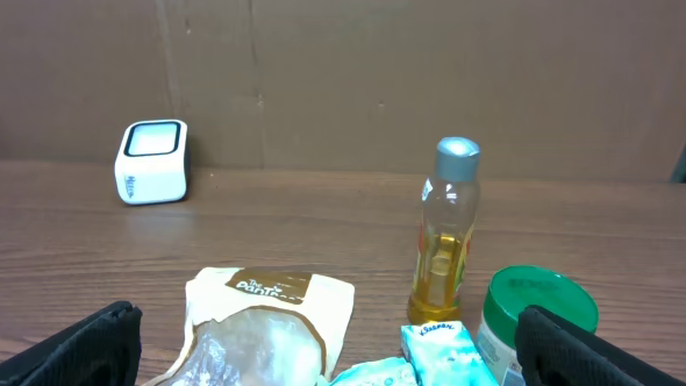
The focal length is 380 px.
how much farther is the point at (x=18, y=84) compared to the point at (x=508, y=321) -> Roughly 38.3 cm.
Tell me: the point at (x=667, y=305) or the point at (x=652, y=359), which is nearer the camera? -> The point at (x=652, y=359).
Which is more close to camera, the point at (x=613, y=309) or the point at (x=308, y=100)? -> The point at (x=613, y=309).
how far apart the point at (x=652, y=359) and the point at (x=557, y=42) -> Roughly 41.1 cm.
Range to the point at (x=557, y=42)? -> Roughly 52.4 cm.
